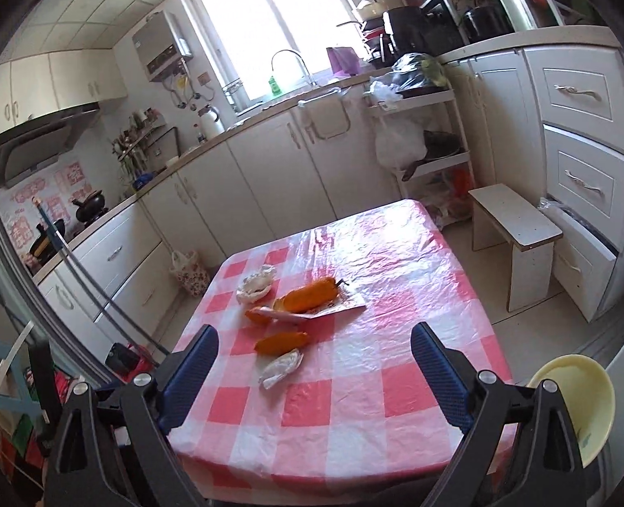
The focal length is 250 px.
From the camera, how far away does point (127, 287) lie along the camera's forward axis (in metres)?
1.114

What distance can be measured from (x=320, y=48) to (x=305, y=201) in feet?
3.770

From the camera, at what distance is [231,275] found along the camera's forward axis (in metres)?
0.559

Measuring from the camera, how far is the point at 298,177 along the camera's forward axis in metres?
1.238

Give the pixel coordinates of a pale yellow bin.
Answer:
(580,402)

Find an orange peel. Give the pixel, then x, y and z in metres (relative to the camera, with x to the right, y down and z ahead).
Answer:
(281,341), at (-0.039, 0.113, 0.306)

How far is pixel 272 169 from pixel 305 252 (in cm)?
85.2

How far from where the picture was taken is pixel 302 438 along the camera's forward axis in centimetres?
19.9

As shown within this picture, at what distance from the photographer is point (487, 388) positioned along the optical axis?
57mm

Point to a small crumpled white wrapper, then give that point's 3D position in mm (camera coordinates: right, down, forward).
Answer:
(281, 368), at (-36, 134, 270)

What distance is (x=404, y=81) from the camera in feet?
2.540

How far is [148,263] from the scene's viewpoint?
131.9cm

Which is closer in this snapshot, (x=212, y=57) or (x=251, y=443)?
(x=251, y=443)

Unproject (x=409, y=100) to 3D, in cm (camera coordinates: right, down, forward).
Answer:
(35.6, -57.0, 75.2)

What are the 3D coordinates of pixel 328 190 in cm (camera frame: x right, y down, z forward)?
(8.3, -32.2, 125.6)

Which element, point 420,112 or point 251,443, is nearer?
point 251,443

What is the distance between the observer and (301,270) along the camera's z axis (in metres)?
0.464

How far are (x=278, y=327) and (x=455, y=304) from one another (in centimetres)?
24.6

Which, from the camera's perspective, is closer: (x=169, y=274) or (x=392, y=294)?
(x=392, y=294)

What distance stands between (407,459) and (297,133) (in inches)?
48.57
